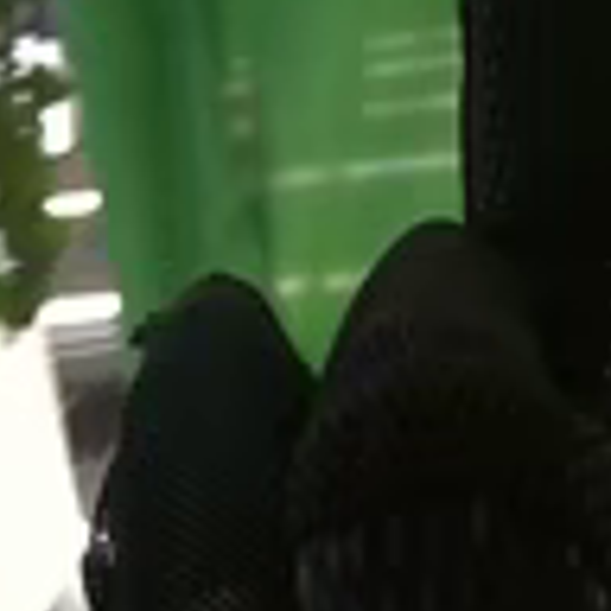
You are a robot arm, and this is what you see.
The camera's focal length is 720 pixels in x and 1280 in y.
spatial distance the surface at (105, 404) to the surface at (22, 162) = 0.87 m
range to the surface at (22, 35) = 2.80 m
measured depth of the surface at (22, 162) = 2.85 m
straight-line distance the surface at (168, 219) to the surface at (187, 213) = 0.04 m
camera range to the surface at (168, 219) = 1.39 m
